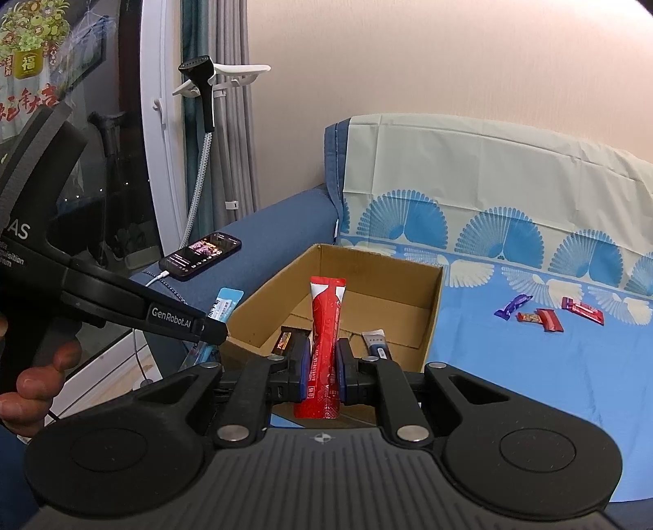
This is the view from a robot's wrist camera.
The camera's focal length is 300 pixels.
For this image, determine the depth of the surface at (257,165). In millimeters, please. Close to 1264 mm.
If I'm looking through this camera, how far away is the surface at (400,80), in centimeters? Around 84.9 cm.
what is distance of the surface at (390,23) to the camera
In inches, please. 30.0 in from the camera.
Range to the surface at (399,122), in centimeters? The depth is 81.0 cm.
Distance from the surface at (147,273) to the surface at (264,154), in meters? My estimate is 0.907 m.
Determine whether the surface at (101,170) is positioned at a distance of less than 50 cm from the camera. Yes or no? no
